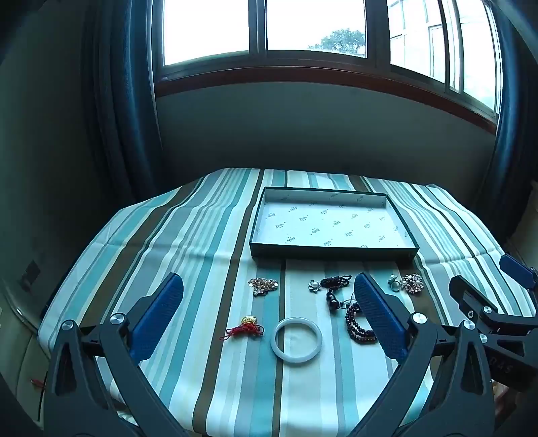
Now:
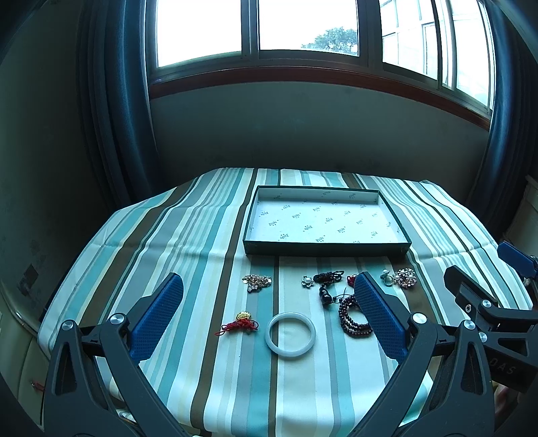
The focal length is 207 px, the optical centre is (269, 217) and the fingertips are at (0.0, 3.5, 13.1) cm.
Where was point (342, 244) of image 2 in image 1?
[350, 249]
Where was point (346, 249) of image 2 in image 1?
[354, 253]
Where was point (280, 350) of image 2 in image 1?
[286, 356]
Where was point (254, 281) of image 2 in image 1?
[260, 285]
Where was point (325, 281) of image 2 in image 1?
[332, 286]
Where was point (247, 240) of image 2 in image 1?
[253, 242]
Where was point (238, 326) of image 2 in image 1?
[244, 330]
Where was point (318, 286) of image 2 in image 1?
[325, 291]
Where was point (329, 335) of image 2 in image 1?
[335, 341]
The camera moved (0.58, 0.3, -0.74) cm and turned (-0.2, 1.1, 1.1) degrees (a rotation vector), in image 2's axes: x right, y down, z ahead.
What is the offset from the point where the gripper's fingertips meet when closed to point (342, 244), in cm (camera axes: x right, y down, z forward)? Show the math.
Match in image 1: (350, 249)
Lens distortion: small
Without the rotation = (350, 249) rotated by (0.2, -1.1, -1.1) degrees = (346, 247)
Parallax in x = 346 - 342 = 4 px, too small to triangulate
Estimated depth ≈ 34.6 cm
Right of the camera ≈ 13.0 cm
Down from the camera ≈ 4.8 cm
Offset = (right, down, depth) - fingertips = (13.0, 4.8, 34.6) - (0.0, 3.5, 13.1) = (13.0, 1.3, 21.5) cm
Would closing now pinch that exact spot? no
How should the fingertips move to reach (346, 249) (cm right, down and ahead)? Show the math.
Match in image 1: (354, 253)
Lens distortion: small
Without the rotation = (354, 253) rotated by (0.2, -1.1, -1.1) degrees = (350, 250)
Parallax in x = 350 - 346 = 4 px, too small to triangulate
Estimated depth ≈ 35.3 cm
Right of the camera ≈ 14.1 cm
Down from the camera ≈ 5.8 cm
Offset = (right, down, depth) - fingertips = (14.1, 5.8, 35.3) - (0.0, 3.5, 13.1) = (14.1, 2.3, 22.2) cm
Would closing now pinch that exact spot? no
